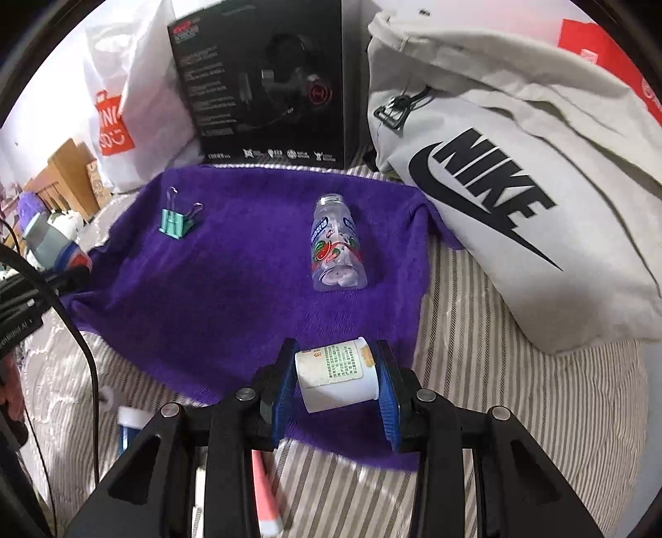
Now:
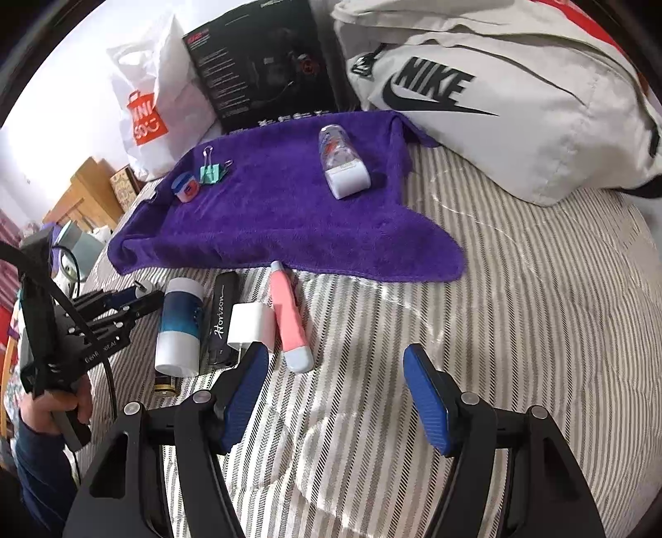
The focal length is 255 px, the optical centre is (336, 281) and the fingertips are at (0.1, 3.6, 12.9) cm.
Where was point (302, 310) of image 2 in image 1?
[272, 477]
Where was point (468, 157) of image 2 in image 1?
[499, 288]
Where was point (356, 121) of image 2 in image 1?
[367, 192]
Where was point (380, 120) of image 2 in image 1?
[399, 200]
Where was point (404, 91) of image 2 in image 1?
[446, 175]
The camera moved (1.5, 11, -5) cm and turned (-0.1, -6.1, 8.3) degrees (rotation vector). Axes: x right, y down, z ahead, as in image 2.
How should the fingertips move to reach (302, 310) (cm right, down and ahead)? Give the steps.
Match in image 1: (272, 477)
Lens distortion: too large to triangulate
Depth by eye ≈ 17.9 cm
Right of the camera = (x - centre x) × depth / focal length = (302 - 336) × 17.9 / 255 = -2.4 cm
Down from the camera = (y - centre y) × depth / focal length = (310 - 281) × 17.9 / 255 = 2.0 cm
Offset = (right, down, depth) - fingertips = (-2.4, 2.0, 17.9) - (0.1, 3.6, 12.9) = (-2.5, -1.6, 5.0) cm
Between the fingers? no
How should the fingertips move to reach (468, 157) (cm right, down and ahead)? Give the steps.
Match in image 1: (499, 288)
Lens distortion: too large to triangulate
Depth by eye ≈ 20.9 cm
Right of the camera ≈ 13.3 cm
Down from the camera ≈ -12.5 cm
Offset = (right, down, depth) - fingertips = (13.3, -12.5, 20.9) - (0.1, 3.6, 12.9) = (13.2, -16.1, 8.0) cm
Between the fingers? no
